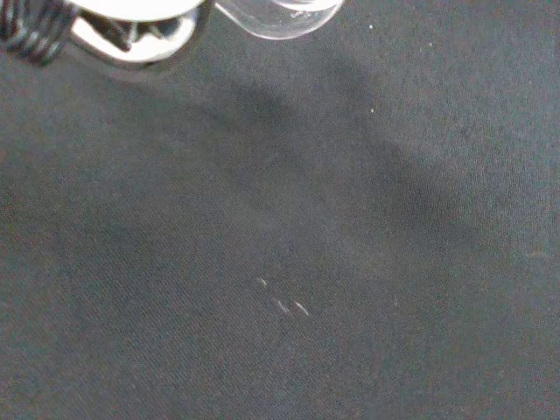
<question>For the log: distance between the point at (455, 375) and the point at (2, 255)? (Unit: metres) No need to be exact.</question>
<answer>0.14 metres.</answer>
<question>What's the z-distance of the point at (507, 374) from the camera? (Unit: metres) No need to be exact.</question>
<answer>0.18 metres.</answer>
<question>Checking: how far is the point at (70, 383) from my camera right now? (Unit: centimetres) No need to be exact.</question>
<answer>13 centimetres.</answer>
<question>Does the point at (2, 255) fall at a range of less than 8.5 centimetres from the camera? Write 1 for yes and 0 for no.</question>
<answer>0</answer>
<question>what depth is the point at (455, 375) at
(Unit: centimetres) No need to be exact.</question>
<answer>18 centimetres.</answer>
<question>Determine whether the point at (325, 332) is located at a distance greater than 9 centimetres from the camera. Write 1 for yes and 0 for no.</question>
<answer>1</answer>
